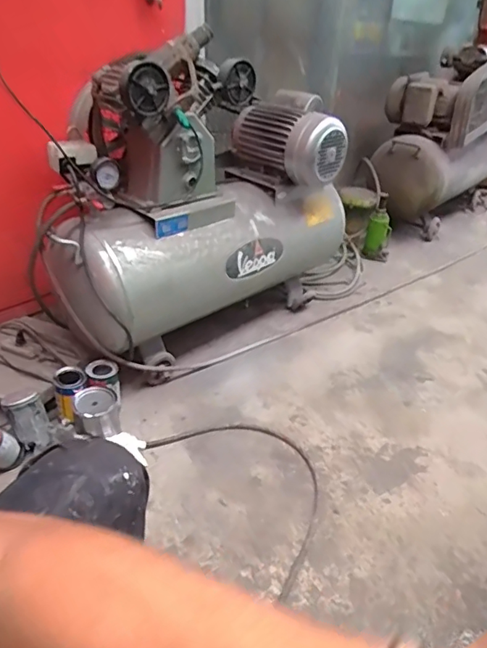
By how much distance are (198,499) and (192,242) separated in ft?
1.928

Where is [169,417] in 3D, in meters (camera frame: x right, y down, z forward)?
(-0.181, 0.230, 1.206)

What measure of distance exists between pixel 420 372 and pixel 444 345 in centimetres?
18.0

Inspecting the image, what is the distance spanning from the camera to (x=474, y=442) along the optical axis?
1.195m

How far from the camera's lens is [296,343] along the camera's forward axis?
1.512 metres

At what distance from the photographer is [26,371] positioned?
1194mm

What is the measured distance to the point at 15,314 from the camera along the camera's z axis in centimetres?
141.7

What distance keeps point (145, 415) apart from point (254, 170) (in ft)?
2.579

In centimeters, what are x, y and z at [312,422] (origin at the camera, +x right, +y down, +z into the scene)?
(17.4, 24.8, 123.5)

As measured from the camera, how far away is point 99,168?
98.8 centimetres

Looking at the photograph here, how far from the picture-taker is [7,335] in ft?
4.140

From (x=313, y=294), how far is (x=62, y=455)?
1290 millimetres

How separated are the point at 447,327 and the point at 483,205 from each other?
4.153ft

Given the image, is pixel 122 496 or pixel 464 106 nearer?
pixel 122 496

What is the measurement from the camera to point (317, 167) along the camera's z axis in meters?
1.312

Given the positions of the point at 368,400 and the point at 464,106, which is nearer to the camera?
the point at 368,400

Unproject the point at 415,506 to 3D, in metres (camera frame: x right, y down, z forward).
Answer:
(0.366, 0.388, 1.036)

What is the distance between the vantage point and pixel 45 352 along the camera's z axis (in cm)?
122.6

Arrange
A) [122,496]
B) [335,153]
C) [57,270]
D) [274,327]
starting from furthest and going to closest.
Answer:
[274,327]
[335,153]
[57,270]
[122,496]

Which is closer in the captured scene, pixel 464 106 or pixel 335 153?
pixel 335 153

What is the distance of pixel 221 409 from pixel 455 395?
62.8 cm

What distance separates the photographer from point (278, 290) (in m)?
1.643

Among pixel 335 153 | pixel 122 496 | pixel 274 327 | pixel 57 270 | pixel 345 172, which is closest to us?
pixel 122 496
